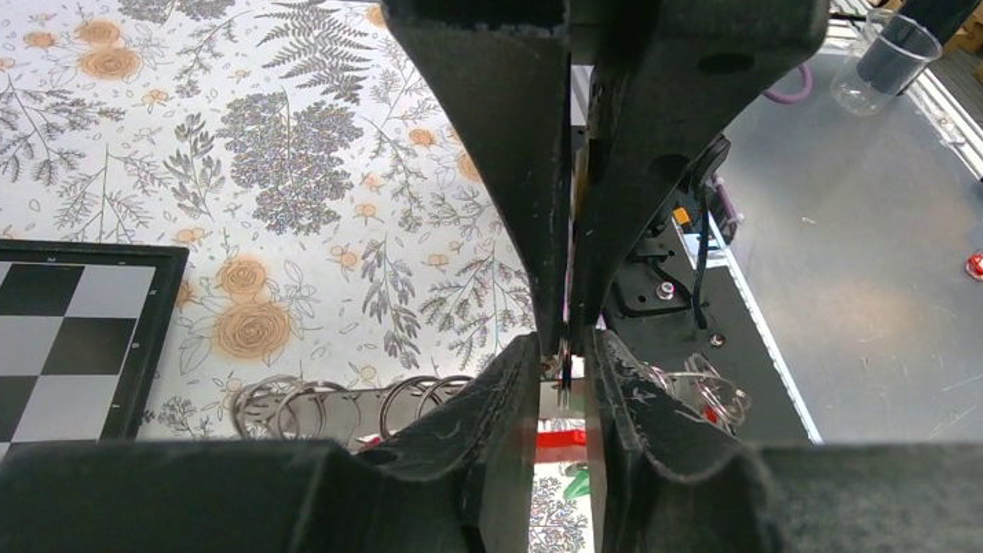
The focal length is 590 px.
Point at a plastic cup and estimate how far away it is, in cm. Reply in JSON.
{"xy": [895, 47], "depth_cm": 65.3}
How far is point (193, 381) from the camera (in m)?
0.34
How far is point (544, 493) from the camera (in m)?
0.36
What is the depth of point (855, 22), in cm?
83.5
